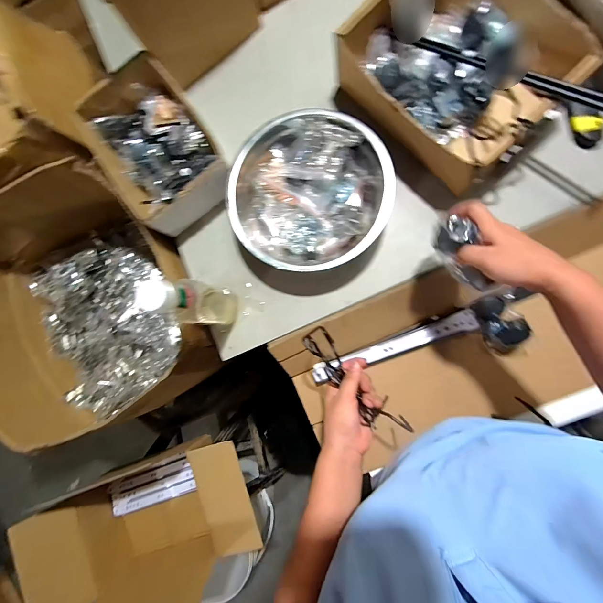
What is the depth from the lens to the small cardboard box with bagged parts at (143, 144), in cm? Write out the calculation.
Opposite edges: (108, 75), (200, 218)
Physical size across the view ≈ 29.8 cm
Apparent size = sqrt((200 - 108)^2 + (218 - 75)^2) = 170 px
Focal length ≈ 320 px
Distance = focal length * physical size / apparent size = 320 * 29.8 / 170 = 56.1 cm
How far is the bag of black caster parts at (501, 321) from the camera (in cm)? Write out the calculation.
Opposite edges: (481, 297), (516, 349)
Physical size across the view ≈ 10.8 cm
Apparent size = sqrt((516 - 481)^2 + (349 - 297)^2) = 63 px
Distance = focal length * physical size / apparent size = 320 * 10.8 / 63 = 54.9 cm
